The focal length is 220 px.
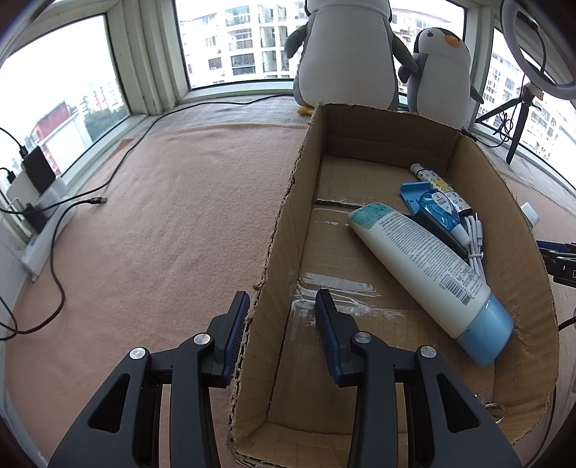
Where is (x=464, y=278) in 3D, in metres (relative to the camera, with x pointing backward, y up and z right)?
(-0.096, -0.023, 0.105)

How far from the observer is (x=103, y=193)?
0.756ft

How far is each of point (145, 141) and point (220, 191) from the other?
0.827ft

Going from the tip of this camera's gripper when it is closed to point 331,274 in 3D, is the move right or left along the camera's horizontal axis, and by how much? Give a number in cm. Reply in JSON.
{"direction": "right", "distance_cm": 3.1}

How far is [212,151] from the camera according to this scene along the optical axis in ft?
0.832

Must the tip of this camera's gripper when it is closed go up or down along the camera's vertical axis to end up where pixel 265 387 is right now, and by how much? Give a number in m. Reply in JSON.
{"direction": "down", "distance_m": 0.033}

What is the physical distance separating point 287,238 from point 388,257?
6.7 centimetres

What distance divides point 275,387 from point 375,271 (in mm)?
96

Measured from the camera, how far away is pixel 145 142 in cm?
31.1

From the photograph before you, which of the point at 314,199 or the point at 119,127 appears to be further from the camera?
the point at 119,127

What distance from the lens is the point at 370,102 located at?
0.280m

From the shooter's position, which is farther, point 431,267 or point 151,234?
point 151,234

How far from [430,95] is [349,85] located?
0.153 meters

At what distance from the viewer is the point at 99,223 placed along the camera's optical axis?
7.58 inches

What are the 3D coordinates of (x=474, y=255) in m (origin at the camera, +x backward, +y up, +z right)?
(-0.126, -0.013, 0.150)

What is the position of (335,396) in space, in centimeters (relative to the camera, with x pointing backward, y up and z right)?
(-9.4, -8.4, 2.8)

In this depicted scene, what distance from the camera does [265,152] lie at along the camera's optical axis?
0.243 m

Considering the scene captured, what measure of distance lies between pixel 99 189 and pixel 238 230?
0.253 m

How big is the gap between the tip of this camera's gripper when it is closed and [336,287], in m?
0.034

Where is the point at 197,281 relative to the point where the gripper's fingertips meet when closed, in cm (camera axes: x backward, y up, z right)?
(-1.7, 0.5, -6.1)

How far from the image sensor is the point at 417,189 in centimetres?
17.5

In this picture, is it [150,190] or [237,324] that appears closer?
[237,324]

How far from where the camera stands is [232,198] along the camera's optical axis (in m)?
0.196

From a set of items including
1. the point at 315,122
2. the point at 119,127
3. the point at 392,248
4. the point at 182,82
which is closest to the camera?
the point at 392,248

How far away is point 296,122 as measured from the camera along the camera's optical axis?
0.981 ft

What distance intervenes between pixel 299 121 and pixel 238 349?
318 mm

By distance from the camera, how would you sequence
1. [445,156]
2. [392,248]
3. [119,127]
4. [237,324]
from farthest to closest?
[119,127], [445,156], [392,248], [237,324]
